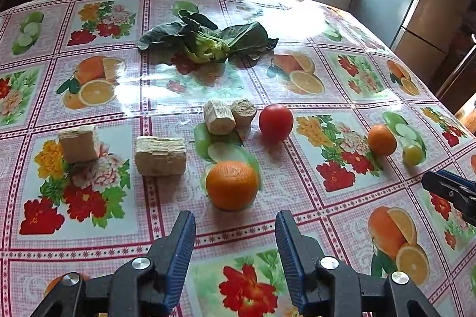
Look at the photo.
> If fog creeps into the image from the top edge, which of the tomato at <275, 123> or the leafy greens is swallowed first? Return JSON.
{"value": "the leafy greens"}
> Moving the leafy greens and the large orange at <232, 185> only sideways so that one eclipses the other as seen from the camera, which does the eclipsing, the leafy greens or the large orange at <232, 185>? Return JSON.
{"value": "the large orange"}
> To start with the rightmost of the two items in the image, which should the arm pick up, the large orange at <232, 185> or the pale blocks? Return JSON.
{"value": "the large orange"}
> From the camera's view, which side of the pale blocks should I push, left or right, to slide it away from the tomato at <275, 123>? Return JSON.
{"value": "right"}
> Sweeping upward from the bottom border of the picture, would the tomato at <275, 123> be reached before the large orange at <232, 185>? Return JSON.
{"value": "no"}
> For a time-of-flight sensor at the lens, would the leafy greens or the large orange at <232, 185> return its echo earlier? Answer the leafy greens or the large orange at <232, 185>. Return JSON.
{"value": "the large orange"}
